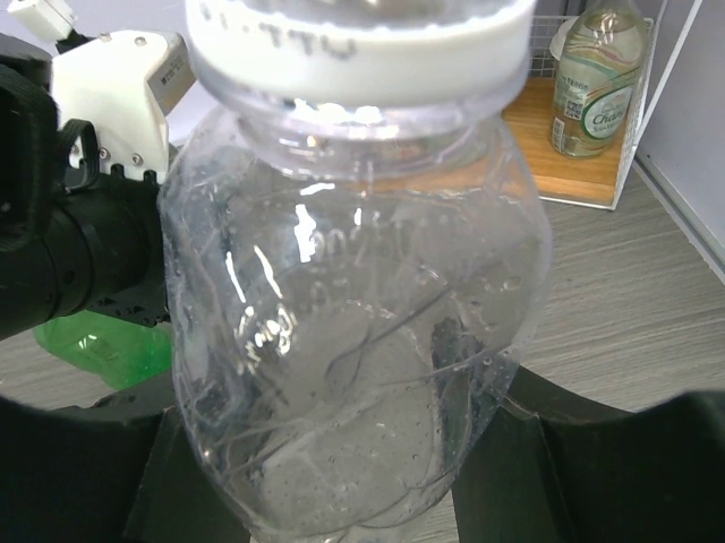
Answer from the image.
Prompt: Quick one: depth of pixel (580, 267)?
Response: 391 mm.

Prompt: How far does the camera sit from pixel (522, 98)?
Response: 522 mm.

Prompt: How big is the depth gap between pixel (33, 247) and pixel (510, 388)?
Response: 86 mm.

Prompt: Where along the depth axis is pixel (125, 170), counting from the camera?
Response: 224 mm.

